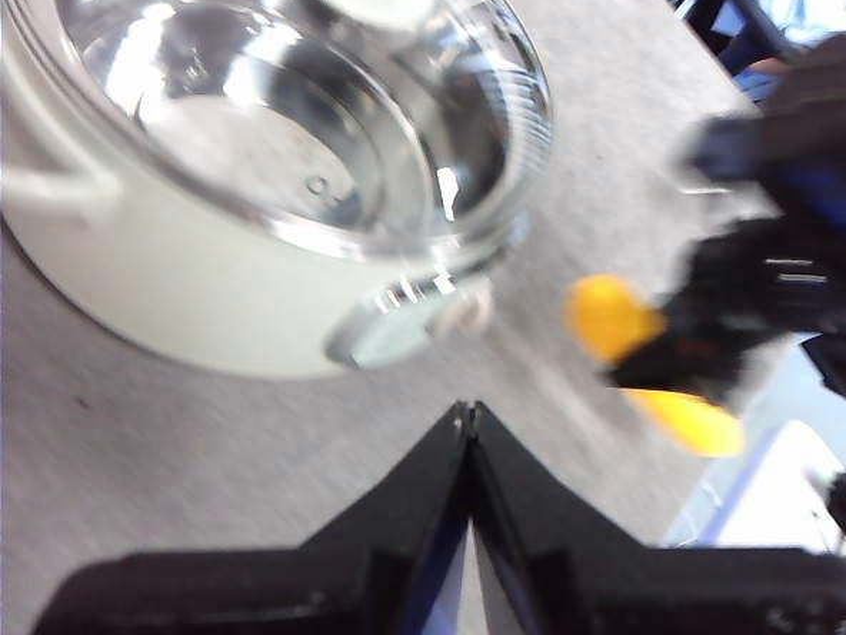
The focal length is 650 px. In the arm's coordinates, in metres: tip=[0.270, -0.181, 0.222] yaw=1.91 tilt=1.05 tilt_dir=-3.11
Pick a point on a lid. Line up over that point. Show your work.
Lid: at (350, 97)
Going straight down, the gripper lands at: (237, 602)
Error right in the picture ≈ 0.001 m
Error up in the picture ≈ 0.279 m
Picture right, in the arm's axes = (cos(yaw), sin(yaw)) = (cos(1.91), sin(1.91)) = (-0.333, 0.943)
Picture up, in the arm's axes = (-sin(yaw), cos(yaw)) = (-0.943, -0.333)
Move = error right × picture right + error up × picture up = 0.001 × (-0.333, 0.943) + 0.279 × (-0.943, -0.333) = (-0.263, -0.092) m
Target = tip + move = (0.270, -0.181) + (-0.263, -0.092) = (0.007, -0.273) m
Distance to move = √((-0.263)² + (-0.092)²) = 0.279 m
Lined up to begin with (within 0.02 m)? 0.279 ≥ 0.02, so no
